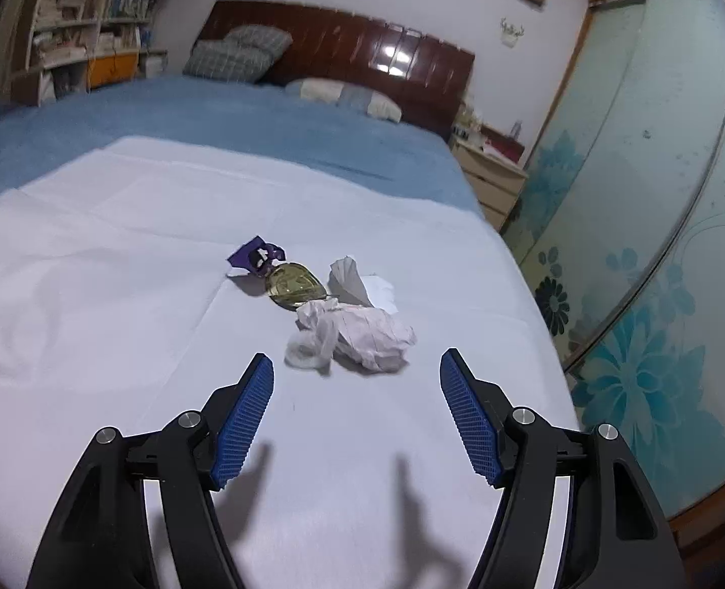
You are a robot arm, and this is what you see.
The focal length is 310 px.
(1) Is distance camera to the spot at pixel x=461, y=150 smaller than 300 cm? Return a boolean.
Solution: True
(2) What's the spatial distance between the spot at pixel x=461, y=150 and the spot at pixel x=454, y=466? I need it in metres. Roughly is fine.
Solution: Close to 1.79 m.
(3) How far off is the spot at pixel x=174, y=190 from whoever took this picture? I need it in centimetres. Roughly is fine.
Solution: About 38 cm from the camera.
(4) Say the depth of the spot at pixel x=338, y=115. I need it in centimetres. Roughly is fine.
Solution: It's about 118 cm away.
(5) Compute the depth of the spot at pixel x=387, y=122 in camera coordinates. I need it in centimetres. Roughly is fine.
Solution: About 140 cm.
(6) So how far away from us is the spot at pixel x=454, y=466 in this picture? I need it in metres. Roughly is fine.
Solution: Maybe 0.19 m.
